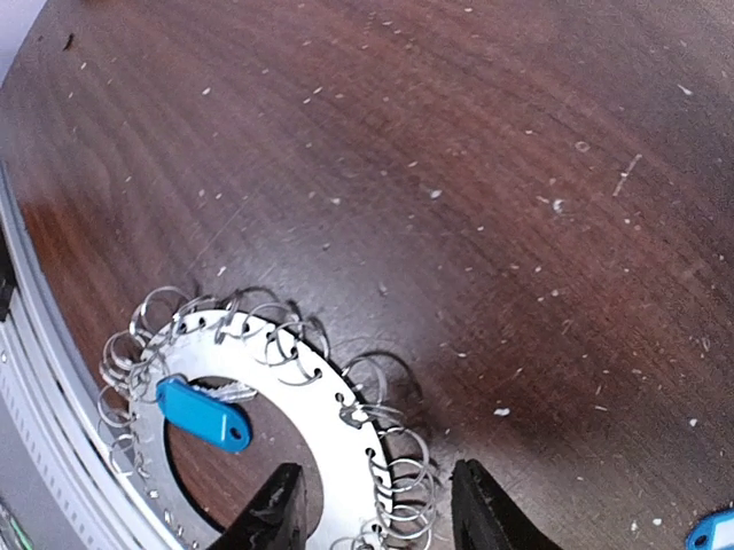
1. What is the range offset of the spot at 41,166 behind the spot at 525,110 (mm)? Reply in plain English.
The front-to-back separation from the spot at 525,110 back to the spot at 41,166 is 88 mm.
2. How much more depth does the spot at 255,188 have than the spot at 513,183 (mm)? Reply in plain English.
Behind the spot at 513,183, at a greater camera distance, sits the spot at 255,188, by 27 mm.
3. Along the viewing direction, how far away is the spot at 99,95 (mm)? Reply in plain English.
The spot at 99,95 lies at roughly 181 mm from the camera.
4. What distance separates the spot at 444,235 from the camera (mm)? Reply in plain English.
Judging by eye, the spot at 444,235 is 123 mm from the camera.
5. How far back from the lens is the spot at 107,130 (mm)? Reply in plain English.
From the viewpoint of this photo, the spot at 107,130 is 176 mm away.
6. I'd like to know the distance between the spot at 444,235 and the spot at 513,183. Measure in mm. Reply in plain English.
The spot at 444,235 and the spot at 513,183 are 28 mm apart.
